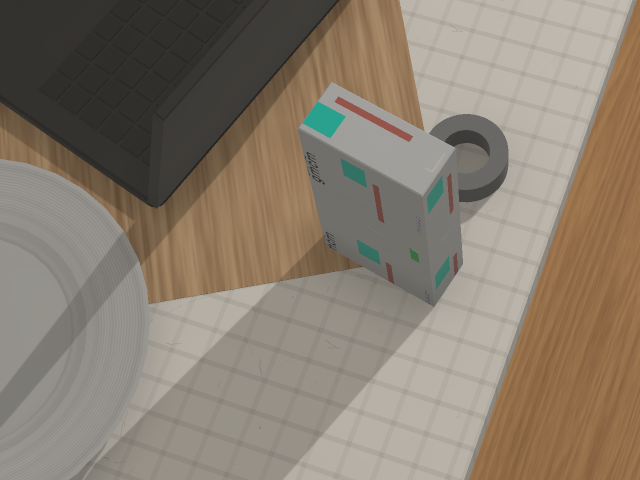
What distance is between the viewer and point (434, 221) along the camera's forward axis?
0.994 m

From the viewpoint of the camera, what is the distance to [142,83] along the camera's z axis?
3.847ft

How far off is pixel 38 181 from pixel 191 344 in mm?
158

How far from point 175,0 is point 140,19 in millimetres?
28

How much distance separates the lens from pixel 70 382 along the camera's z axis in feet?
3.592

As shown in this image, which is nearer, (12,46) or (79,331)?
(79,331)

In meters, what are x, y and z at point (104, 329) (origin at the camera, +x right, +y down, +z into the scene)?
(-0.140, 0.058, 1.103)

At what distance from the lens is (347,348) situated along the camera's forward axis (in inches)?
43.03

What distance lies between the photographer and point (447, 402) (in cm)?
107.2

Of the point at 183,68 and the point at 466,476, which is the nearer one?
the point at 466,476

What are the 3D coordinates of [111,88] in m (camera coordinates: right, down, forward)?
(-0.144, -0.104, 1.173)

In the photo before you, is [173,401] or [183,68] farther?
[183,68]

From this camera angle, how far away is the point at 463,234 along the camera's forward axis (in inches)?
43.97

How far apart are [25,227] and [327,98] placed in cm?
27.1

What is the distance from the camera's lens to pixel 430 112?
1.156 m

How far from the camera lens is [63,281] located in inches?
44.34

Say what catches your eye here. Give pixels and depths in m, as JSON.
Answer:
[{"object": "box", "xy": [384, 192], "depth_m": 0.975}]

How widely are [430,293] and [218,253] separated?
0.148 m
